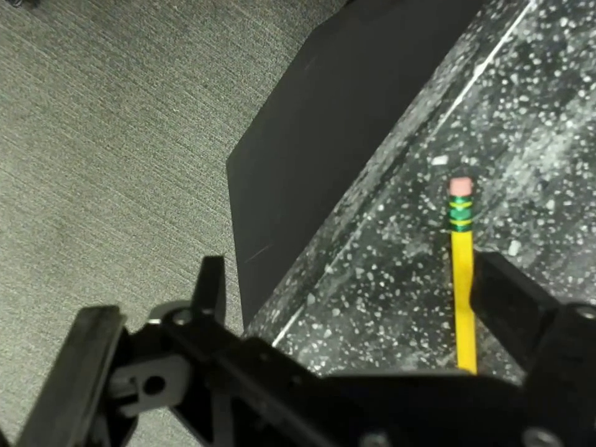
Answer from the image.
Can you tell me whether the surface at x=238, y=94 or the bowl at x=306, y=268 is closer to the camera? Not in this picture.
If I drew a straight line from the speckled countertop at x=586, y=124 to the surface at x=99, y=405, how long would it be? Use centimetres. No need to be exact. 18
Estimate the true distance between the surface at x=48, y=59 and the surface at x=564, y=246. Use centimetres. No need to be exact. 99
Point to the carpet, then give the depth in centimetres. x=27, y=187, 94 cm
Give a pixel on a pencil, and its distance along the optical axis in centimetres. x=462, y=274, 17 cm
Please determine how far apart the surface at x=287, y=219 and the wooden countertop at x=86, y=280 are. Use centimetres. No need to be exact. Not in this picture.
